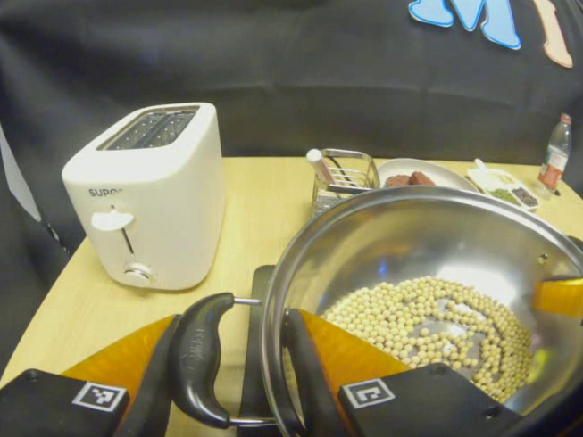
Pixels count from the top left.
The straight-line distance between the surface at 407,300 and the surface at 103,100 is 62.6 centimetres.
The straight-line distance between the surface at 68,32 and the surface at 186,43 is 25.9 centimetres.
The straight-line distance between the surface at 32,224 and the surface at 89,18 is 54.0 centimetres.
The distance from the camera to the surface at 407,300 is 22.4 centimetres.
